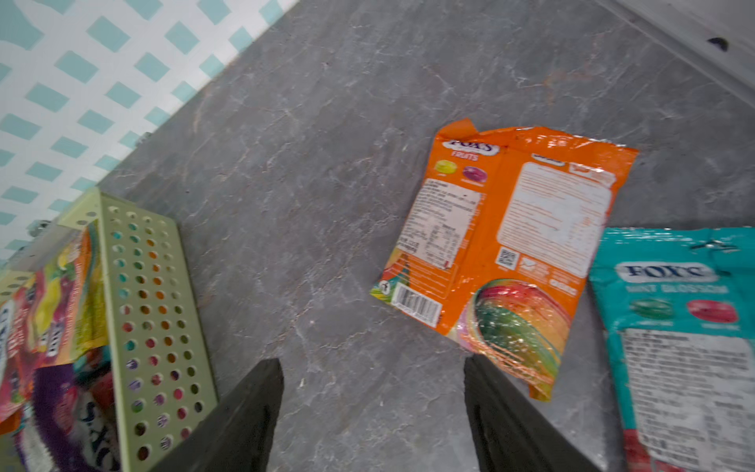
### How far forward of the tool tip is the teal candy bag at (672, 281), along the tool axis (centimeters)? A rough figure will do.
7

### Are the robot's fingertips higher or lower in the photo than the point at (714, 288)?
lower

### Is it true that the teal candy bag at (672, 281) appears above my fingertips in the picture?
yes

